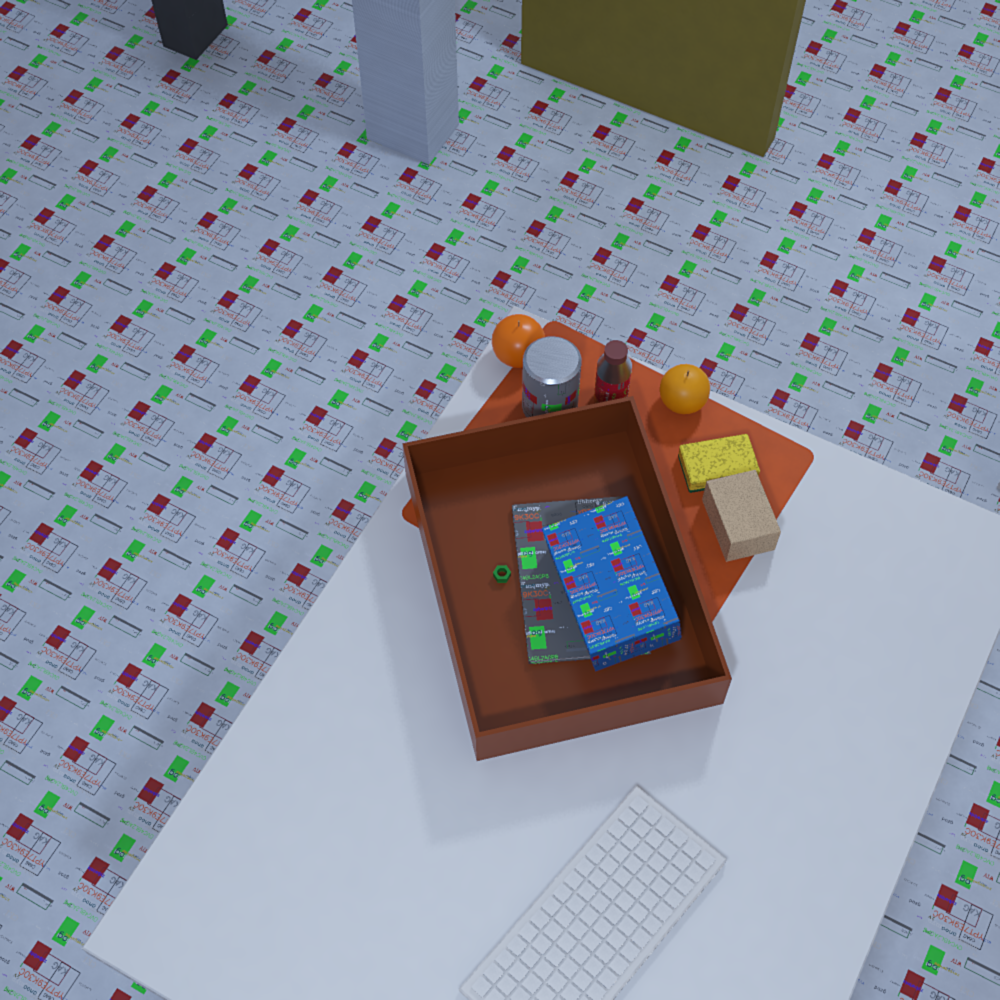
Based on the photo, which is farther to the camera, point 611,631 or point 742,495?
point 742,495

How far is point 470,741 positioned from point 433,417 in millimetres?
1384

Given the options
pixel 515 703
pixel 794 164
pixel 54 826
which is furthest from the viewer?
pixel 794 164

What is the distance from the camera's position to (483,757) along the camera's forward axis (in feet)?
5.575

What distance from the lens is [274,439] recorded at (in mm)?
2995

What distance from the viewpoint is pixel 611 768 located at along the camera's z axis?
1701 mm

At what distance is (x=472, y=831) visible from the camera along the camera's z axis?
5.460 feet

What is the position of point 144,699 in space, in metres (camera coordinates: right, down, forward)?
(-0.655, 0.367, 2.711)

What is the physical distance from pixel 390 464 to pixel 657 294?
707mm

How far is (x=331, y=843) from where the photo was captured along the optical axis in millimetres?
1657

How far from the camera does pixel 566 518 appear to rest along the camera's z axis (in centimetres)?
185.3

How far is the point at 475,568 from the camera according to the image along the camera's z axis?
1.828 meters

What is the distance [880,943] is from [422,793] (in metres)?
1.161

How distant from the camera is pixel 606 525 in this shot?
5.773ft

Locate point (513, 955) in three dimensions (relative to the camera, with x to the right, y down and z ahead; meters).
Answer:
(0.015, 0.489, 1.581)

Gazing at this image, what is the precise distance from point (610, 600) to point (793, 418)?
1.413 metres

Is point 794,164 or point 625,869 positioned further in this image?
point 794,164
